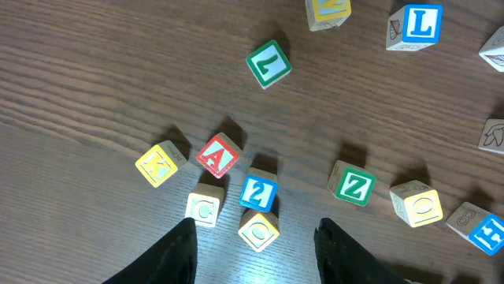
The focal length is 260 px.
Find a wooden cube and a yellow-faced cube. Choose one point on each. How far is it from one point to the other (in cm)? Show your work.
Wooden cube: at (160, 162), depth: about 23.3 cm
Yellow-faced cube: at (415, 198), depth: about 22.8 cm
Gap across the image: about 23.3 cm
Depth gap = 23.3 - 22.8 = 0.5 cm
Total distance = sqrt(gap across the image^2 + depth gap^2) = sqrt(23.3^2 + 0.5^2) = 23.3 cm
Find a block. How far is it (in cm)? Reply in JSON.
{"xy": [413, 28], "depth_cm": 20.8}
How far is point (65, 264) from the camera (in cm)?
28.7
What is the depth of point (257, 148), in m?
0.258
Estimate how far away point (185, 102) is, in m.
0.255
